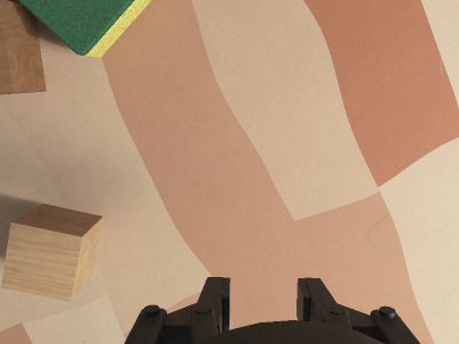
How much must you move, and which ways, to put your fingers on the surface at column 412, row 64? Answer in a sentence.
Seen from the gripper's frame, the fingertips reach the surface at column 412, row 64 by moving 9.2 cm right, 9.0 cm up and 10.6 cm forward.
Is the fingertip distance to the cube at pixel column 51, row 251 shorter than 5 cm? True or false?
False.
